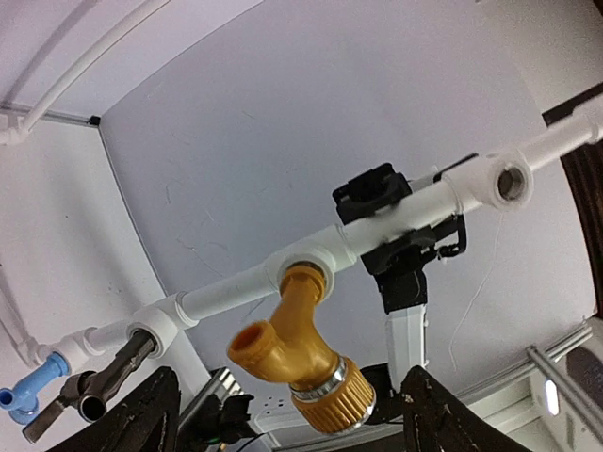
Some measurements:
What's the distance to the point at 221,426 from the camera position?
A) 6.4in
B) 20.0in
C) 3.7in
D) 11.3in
B
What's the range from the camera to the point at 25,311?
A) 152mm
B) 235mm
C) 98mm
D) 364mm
D
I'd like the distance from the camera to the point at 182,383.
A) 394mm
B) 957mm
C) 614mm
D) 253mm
C
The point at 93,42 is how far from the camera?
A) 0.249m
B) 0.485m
B
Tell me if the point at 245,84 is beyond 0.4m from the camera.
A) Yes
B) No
A
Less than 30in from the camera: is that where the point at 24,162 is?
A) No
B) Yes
B
